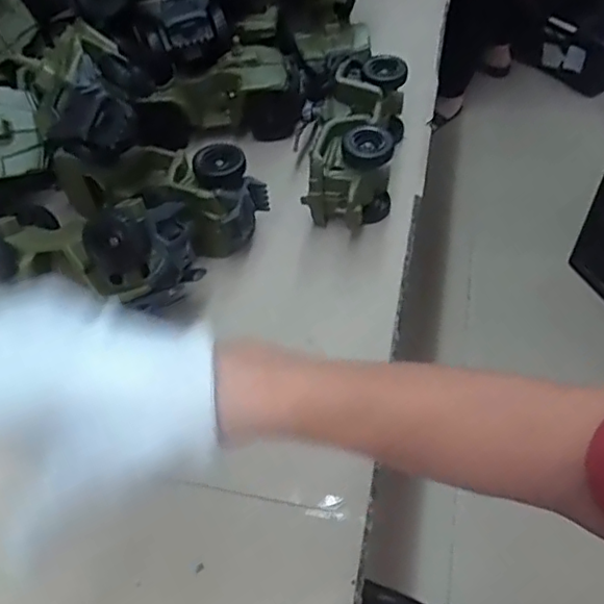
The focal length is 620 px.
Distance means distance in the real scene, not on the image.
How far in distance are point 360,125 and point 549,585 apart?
849 millimetres

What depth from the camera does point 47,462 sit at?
0.833 feet

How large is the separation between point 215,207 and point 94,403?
0.282 meters

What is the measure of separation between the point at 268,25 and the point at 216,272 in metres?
0.303

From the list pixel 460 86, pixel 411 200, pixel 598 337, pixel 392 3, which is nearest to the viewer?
pixel 411 200

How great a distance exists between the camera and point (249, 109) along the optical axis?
2.087ft

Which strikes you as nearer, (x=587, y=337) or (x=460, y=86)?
(x=587, y=337)

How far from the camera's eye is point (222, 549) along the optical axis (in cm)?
38.8

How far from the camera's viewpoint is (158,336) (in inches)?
11.01

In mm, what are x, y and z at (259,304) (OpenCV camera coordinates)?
(-35, 2, 520)

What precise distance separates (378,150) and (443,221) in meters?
0.881

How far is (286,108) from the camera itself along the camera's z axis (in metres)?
0.622

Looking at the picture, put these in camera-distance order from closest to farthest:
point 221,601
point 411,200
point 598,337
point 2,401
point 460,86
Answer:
point 2,401
point 221,601
point 411,200
point 598,337
point 460,86

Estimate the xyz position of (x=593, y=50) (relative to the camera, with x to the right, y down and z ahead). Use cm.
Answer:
(80.2, -69.3, 171.1)

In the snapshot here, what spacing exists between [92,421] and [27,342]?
0.048 m

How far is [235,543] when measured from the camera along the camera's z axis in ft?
1.277

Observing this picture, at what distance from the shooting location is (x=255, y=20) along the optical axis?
2.207 ft

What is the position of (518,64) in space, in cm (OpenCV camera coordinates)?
(63.8, -70.3, 183.4)

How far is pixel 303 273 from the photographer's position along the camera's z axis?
54.5 cm

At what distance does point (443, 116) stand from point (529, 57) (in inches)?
13.53

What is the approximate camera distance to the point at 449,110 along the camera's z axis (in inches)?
68.43

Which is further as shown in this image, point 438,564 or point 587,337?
point 587,337

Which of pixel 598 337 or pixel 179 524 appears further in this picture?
pixel 598 337
